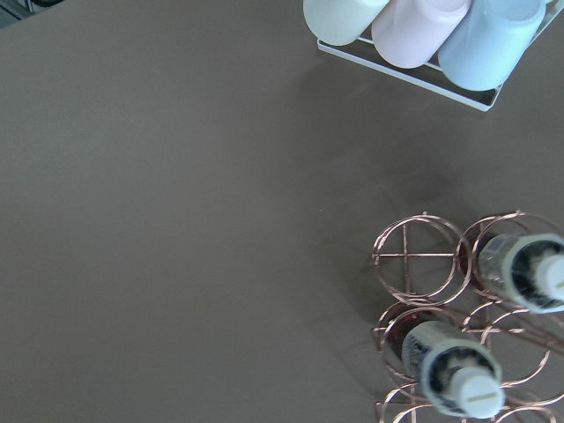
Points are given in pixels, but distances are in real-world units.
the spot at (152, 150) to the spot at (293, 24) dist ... 26 centimeters.
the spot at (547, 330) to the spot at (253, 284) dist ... 36 centimeters.
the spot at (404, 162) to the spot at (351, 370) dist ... 27 centimeters.
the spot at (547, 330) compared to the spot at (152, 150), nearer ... The spot at (547, 330).
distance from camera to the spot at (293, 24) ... 55 centimeters.
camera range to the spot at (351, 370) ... 50 centimeters.
